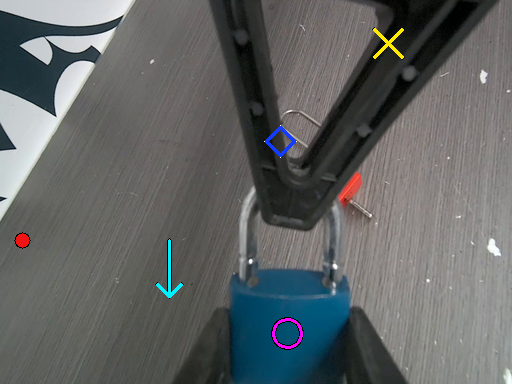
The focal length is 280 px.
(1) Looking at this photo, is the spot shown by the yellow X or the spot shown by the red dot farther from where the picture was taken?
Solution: The spot shown by the red dot.
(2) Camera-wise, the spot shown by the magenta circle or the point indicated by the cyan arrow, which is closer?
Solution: The spot shown by the magenta circle.
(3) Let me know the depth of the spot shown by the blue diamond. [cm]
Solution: 6.9 cm.
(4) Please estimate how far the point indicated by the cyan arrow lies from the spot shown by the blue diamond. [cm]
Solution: 24.2 cm.
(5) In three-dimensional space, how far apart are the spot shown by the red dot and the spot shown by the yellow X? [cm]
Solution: 44.3 cm.
